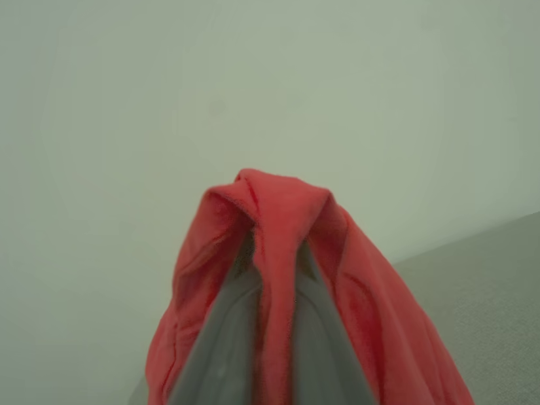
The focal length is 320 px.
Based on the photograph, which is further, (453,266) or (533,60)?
(533,60)

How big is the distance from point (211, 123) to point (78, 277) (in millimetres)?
298

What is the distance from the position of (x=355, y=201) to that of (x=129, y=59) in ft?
1.377

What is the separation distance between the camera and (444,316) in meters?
0.436

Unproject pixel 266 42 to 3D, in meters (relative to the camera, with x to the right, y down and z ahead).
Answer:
(-0.006, -0.239, 0.493)

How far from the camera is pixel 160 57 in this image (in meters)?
0.455

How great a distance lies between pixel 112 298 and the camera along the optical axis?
0.492m

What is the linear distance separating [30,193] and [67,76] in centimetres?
16.1

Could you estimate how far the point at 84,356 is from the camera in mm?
494

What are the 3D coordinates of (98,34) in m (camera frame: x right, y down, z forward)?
(-0.218, -0.214, 0.427)

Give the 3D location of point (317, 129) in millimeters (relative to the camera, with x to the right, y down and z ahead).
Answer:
(81, -123, 548)

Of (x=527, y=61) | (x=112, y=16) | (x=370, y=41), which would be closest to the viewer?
(x=112, y=16)

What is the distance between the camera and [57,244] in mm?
454

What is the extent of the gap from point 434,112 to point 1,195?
71.0 centimetres

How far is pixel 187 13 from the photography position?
0.455 metres

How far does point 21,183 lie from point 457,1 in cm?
76.7

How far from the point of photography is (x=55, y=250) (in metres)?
0.455

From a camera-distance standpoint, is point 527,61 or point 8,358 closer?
point 8,358

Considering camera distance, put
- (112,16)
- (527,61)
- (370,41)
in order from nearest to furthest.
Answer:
(112,16), (370,41), (527,61)

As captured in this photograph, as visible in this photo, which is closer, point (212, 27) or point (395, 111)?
point (212, 27)

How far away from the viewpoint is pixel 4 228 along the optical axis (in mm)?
430

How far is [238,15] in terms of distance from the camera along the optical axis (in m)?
0.475

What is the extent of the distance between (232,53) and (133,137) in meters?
0.186
